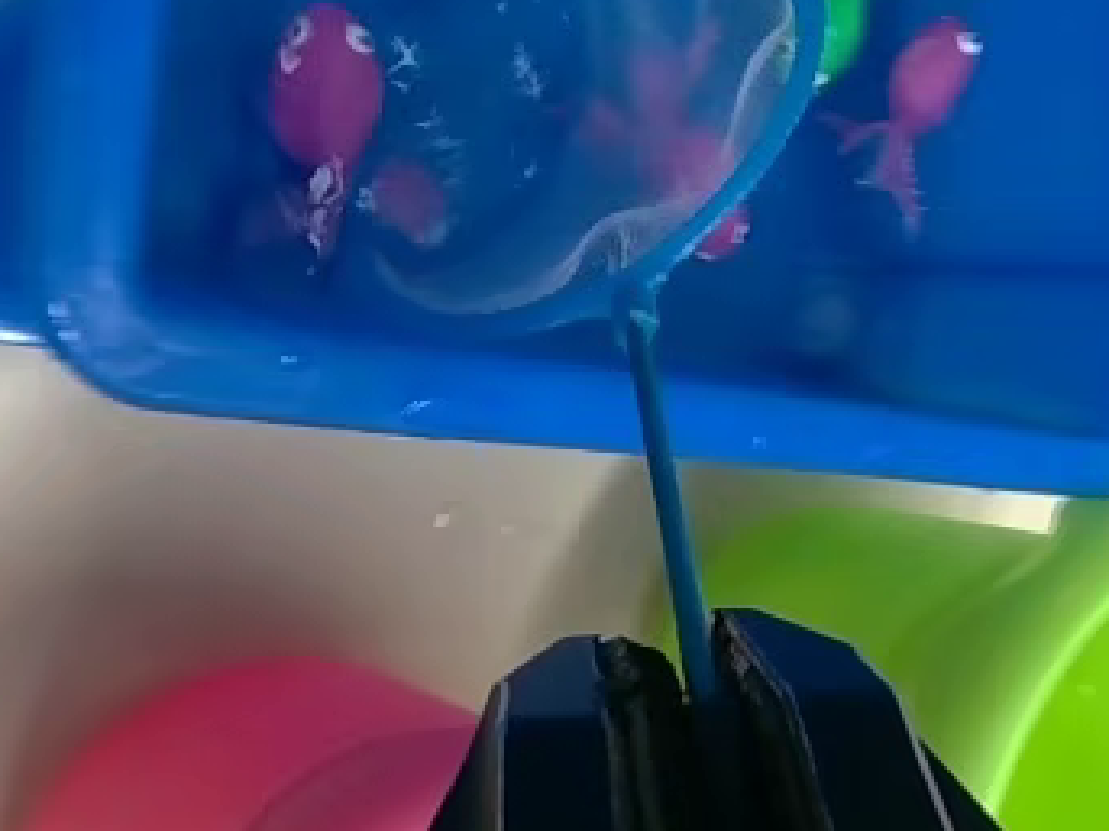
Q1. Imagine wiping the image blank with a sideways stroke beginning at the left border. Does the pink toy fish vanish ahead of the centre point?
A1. Yes.

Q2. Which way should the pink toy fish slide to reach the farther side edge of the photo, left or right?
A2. Right.

